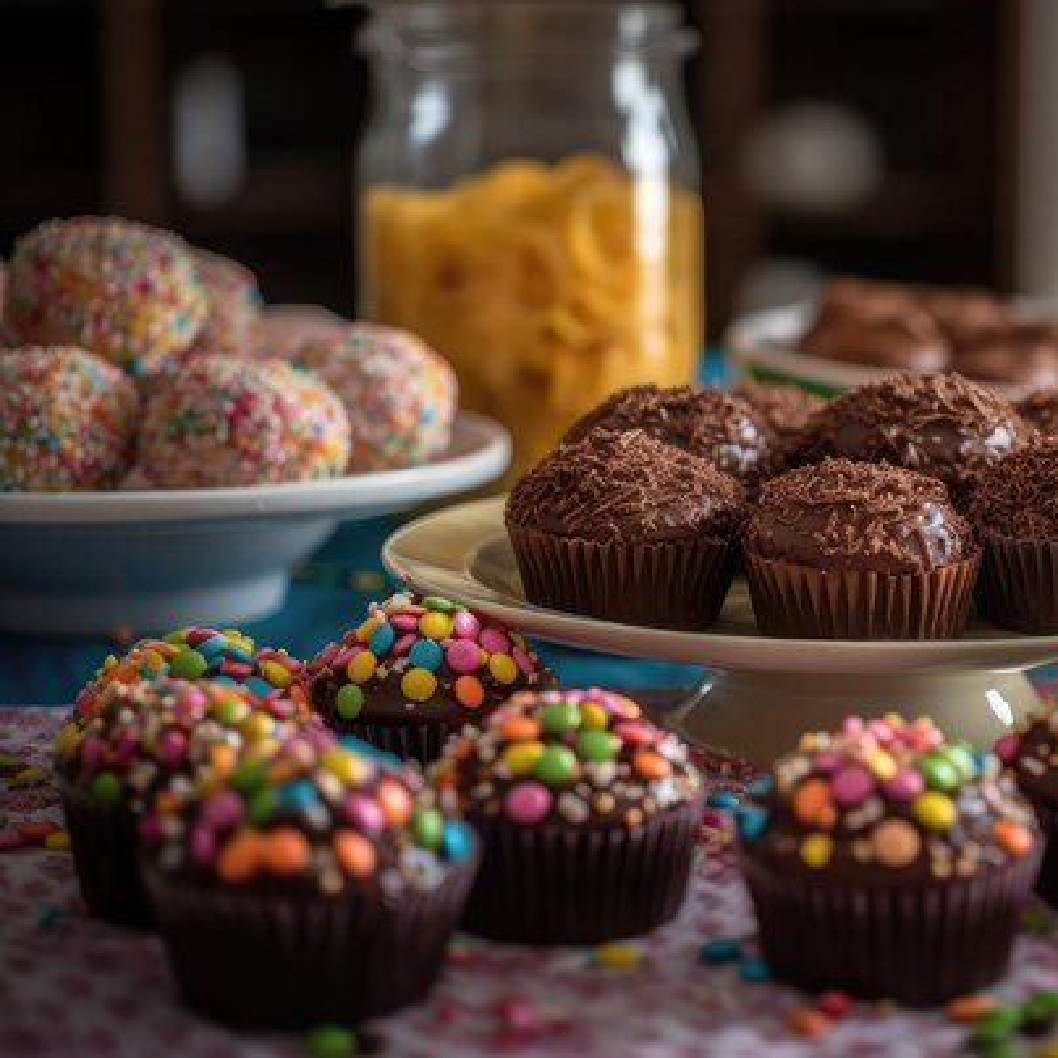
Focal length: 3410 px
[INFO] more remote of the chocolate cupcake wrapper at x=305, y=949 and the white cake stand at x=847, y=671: the white cake stand
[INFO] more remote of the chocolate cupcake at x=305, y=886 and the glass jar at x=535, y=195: the glass jar
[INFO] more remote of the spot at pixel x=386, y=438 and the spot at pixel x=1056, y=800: the spot at pixel x=386, y=438
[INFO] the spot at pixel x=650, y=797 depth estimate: 74.7 centimeters
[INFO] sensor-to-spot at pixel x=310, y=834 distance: 70.1 centimeters
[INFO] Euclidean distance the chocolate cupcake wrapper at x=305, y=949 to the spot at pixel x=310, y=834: 2.4 centimeters
